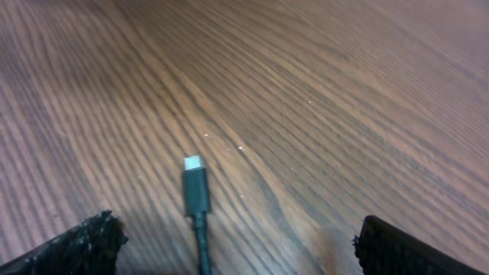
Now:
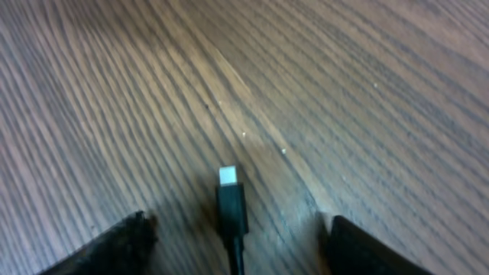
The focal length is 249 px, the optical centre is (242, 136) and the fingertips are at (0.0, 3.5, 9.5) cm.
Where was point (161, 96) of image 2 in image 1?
[134, 106]
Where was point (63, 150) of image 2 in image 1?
[33, 147]
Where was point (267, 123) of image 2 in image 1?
[226, 127]
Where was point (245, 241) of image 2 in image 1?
[210, 223]
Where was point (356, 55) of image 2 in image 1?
[293, 82]
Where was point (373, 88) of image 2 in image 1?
[308, 104]
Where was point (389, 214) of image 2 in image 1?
[330, 195]
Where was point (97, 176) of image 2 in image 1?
[66, 170]
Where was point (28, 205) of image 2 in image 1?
out of view
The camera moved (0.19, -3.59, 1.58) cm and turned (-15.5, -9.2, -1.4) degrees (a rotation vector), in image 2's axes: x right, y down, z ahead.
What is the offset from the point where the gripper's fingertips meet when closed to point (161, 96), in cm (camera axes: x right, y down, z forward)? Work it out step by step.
Same point in image 1: (134, 106)
Lens distortion: small
Without the rotation = (134, 106) rotated by (15.5, 9.2, 1.4) degrees = (175, 35)
Shift in y = 35 − 96 = -61 px
Pixels from centre = 35 − 136 = -101 px
Depth = (focal length × move down − pixels from centre × move ahead) / shift = (249 × (-3.59) − (-101) × 1.58) / (-61) = (-893.91 − (-159.58)) / (-61) = -734.33 / (-61) = 12.0 cm
Right of the camera = (x − centre x) × depth / focal length = (161 − 242) × 12.0 / 249 = -3.9 cm
Down from the camera = (y − centre y) × depth / focal length = (96 − 136) × 12.0 / 249 = -1.9 cm
From the fingertips = (right, down, depth) − fingertips = (-3.9, -1.9, 12.0) − (0.0, 3.5, 9.5) = (-3.9, -5.4, 2.5) cm
Between the fingers? no
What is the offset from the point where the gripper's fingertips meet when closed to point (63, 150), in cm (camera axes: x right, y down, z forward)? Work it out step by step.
Same point in image 1: (33, 147)
Lens distortion: small
Without the rotation = (33, 147) rotated by (15.5, 9.2, 1.4) degrees = (90, 77)
Shift in y = 77 − 150 = -73 px
Pixels from centre = 77 − 136 = -59 px
Depth = (focal length × move down − pixels from centre × move ahead) / shift = (249 × (-3.59) − (-59) × 1.58) / (-73) = (-893.91 − (-93.22)) / (-73) = -800.69 / (-73) = 11.0 cm
Right of the camera = (x − centre x) × depth / focal length = (63 − 242) × 11.0 / 249 = -7.9 cm
Down from the camera = (y − centre y) × depth / focal length = (150 − 136) × 11.0 / 249 = 0.6 cm
From the fingertips = (right, down, depth) − fingertips = (-7.9, 0.6, 11.0) − (0.0, 3.5, 9.5) = (-7.9, -2.9, 1.5) cm
Between the fingers? no
